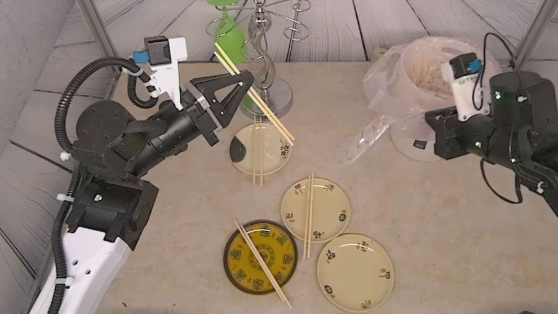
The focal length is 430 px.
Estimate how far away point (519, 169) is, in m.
0.499
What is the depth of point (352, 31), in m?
1.193
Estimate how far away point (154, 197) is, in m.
0.533
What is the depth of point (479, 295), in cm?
83.0
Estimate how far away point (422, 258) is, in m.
0.878
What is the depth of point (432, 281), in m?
0.847
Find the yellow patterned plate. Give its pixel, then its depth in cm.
(276, 248), 88.6 cm
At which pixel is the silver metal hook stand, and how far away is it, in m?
(263, 2), 0.910 m
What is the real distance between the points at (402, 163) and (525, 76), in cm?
54.9
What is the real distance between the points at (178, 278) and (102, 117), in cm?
51.7
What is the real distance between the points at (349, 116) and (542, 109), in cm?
65.1
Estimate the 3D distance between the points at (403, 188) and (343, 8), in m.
0.486
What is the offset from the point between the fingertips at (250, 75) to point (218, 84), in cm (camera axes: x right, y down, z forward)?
-3.9, 1.4, -3.2
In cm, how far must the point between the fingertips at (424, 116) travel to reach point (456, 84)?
11.1
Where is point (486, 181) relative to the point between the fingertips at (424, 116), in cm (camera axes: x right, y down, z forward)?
5.4, 8.6, -10.9
